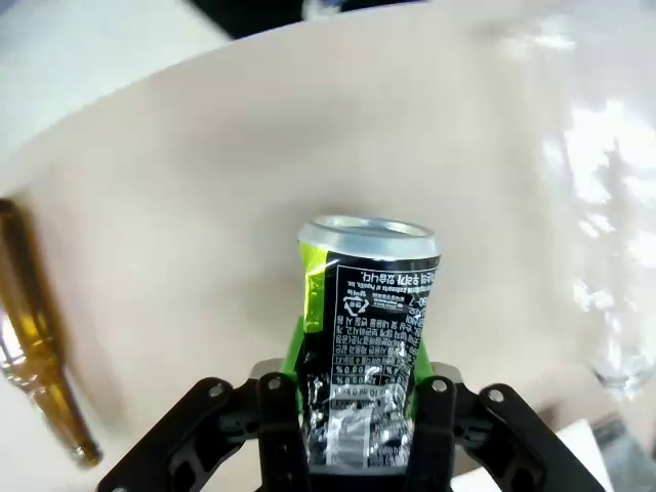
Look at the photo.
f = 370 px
<question>Please report how much more distance separates the camera from the brown bottle located at (36, 339) than from the dark can located at (374, 297). Measure in m. Round it. Digits only.</question>
<answer>0.06</answer>
<question>Which one is deeper in the image, the surface at (337, 366) or the surface at (103, 121)?</question>
<answer>surface at (103, 121)</answer>
<question>Between the surface at (44, 305) and the dark can located at (374, 297), what's the distance in m? Round it. Digits only.</question>
<answer>0.21</answer>
<question>How far is the surface at (290, 136) from where the picture was taken in m? Round it. Digits only.</question>
<answer>0.18</answer>
<question>Please tell me the depth of the surface at (395, 145) as seen from the camera. Measure in m. Round it. Digits only.</question>
<answer>0.18</answer>
<question>Next, the distance between the brown bottle located at (36, 339) and the surface at (151, 152). Measure in m. Round it. Digits only.</question>
<answer>0.14</answer>
